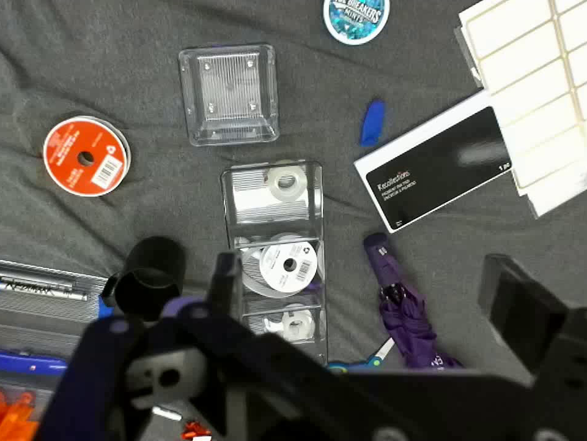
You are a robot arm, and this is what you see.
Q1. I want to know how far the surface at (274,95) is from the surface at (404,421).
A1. 51.7 cm

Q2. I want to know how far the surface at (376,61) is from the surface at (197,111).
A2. 23.1 cm

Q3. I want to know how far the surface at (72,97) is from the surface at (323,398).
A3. 56.2 cm

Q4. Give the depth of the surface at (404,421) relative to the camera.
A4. 7.3 cm

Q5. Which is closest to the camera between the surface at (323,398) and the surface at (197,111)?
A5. The surface at (323,398)

